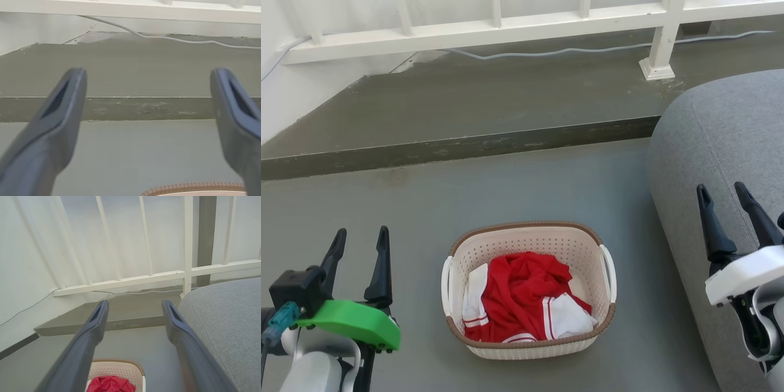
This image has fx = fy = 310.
<question>From this vantage point, how far off is pixel (x=199, y=191)?
Options: 50 centimeters | 99 centimeters</question>
<answer>50 centimeters</answer>
<question>Tell me the distance between pixel (x=48, y=62) and pixel (x=238, y=9).
Options: 52 centimeters | 33 centimeters</question>
<answer>52 centimeters</answer>
<question>What's the depth to pixel (x=101, y=3)?
Options: 24 centimeters | 42 centimeters | 14 centimeters | 73 centimeters</question>
<answer>73 centimeters</answer>
<question>the depth at pixel (x=141, y=133)?
Options: 9 centimeters | 37 centimeters | 18 centimeters | 76 centimeters</question>
<answer>76 centimeters</answer>
<question>how far is pixel (x=90, y=184) from pixel (x=101, y=3) in real life
Options: 28 centimeters | 40 centimeters</question>
<answer>40 centimeters</answer>
<question>Depth to pixel (x=90, y=184), please.
Options: 9 centimeters | 64 centimeters | 18 centimeters | 34 centimeters</question>
<answer>64 centimeters</answer>
<question>Distance between pixel (x=116, y=165) and pixel (x=141, y=133) please
Options: 7 centimeters | 3 centimeters | 11 centimeters | 4 centimeters</question>
<answer>11 centimeters</answer>
<question>Along the viewing direction, how far away is pixel (x=116, y=165)?
Options: 222 centimeters | 38 centimeters | 69 centimeters | 124 centimeters</question>
<answer>69 centimeters</answer>
